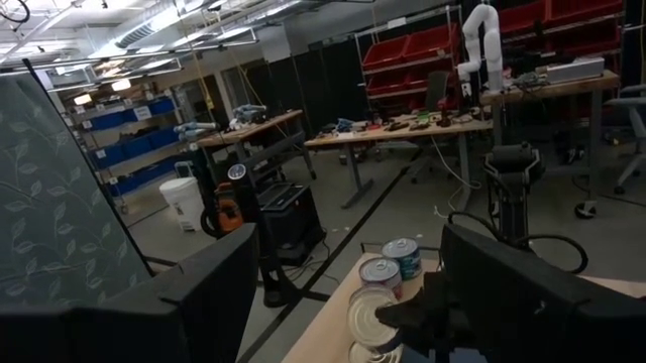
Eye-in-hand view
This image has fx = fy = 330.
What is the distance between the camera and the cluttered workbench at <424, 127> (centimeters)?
About 286 centimetres from the camera.

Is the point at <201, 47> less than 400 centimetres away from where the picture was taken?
No

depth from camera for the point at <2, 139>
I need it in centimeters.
Somewhere near 128 centimetres.

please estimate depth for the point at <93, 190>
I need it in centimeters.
It's 154 centimetres away.

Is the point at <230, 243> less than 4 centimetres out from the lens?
No

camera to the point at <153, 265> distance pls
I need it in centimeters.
Roughly 325 centimetres.

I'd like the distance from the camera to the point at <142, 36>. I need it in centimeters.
Roughly 539 centimetres from the viewpoint.

